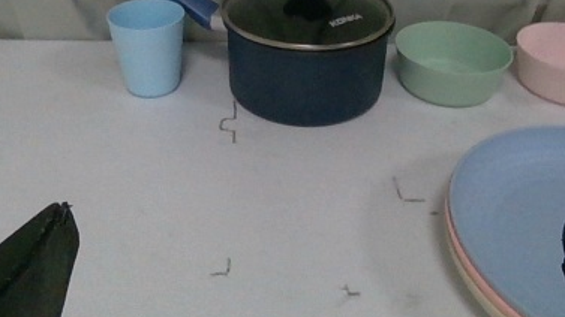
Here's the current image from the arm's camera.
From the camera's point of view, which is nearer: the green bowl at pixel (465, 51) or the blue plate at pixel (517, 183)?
the blue plate
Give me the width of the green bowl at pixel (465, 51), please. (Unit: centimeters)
11.0 centimeters
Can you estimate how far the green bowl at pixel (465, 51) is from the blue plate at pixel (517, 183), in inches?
8.2 inches
